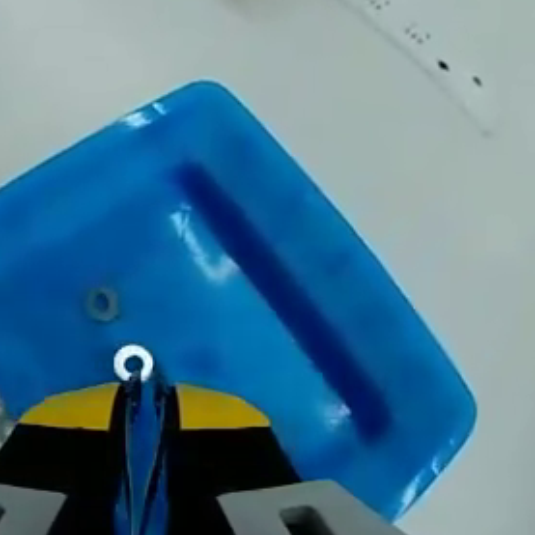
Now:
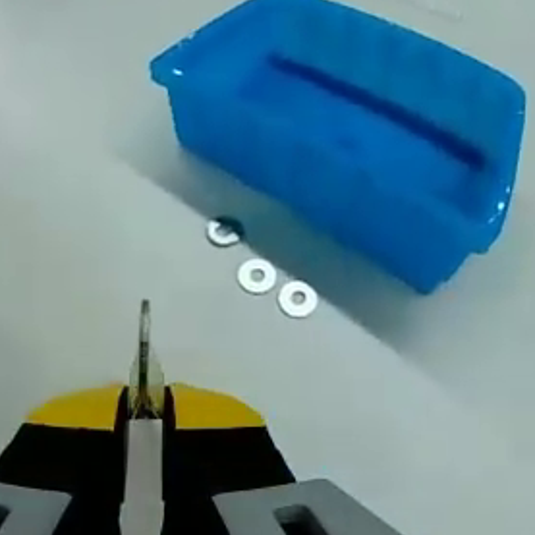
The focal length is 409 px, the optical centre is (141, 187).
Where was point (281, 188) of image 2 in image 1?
hidden
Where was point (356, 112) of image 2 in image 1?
[253, 299]
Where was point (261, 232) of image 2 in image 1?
hidden
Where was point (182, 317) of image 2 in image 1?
out of view
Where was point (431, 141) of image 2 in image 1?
[332, 375]
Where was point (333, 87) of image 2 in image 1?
[243, 244]
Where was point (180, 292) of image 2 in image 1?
out of view
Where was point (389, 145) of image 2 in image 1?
[268, 368]
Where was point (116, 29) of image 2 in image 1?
[26, 32]
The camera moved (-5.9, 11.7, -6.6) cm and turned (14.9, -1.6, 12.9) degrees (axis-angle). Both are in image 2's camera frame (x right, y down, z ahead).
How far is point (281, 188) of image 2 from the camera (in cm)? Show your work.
In image 1: hidden, so can't triangulate
Depth ≈ 17.4 cm
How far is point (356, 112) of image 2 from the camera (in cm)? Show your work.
In image 1: (253, 299)
Lens distortion: too large to triangulate
Depth ≈ 21.0 cm
